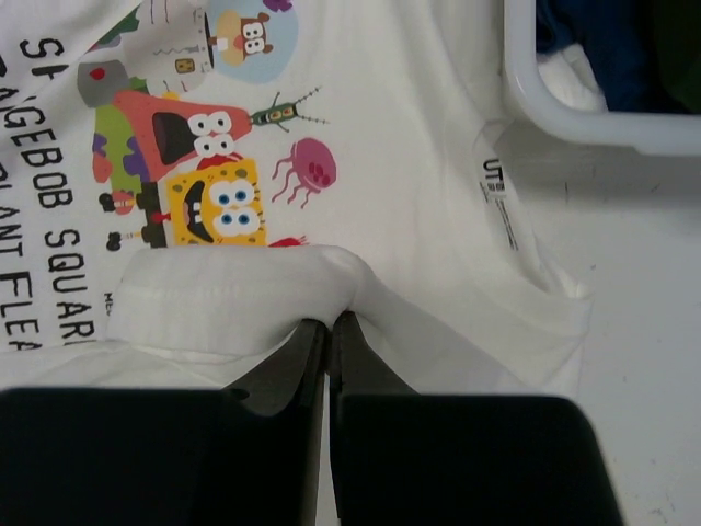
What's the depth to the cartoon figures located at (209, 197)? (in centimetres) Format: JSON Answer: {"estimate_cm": 28.2}
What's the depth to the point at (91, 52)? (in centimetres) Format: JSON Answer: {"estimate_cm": 27.1}
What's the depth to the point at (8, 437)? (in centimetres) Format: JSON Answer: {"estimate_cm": 3.1}
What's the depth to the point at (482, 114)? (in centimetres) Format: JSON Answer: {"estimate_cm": 28.9}
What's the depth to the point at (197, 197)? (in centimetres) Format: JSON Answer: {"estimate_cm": 28.2}
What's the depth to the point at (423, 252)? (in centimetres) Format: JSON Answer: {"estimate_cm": 29.2}
